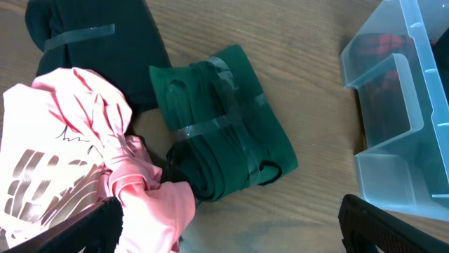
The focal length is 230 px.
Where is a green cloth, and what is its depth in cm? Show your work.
Position in the image: (215, 157)
Opposite edges: (204, 62), (237, 190)
Apparent span = √((237 - 204)² + (190 - 62)²) = 132 px
Physical span ≈ 14.5 cm
Distance = focal length × physical span / apparent span = 230 × 14.5 / 132 = 25.3 cm
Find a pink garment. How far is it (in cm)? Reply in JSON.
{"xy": [72, 162], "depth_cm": 22.2}
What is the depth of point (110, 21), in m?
0.275
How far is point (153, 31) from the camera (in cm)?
29.9
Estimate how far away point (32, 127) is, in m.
0.219
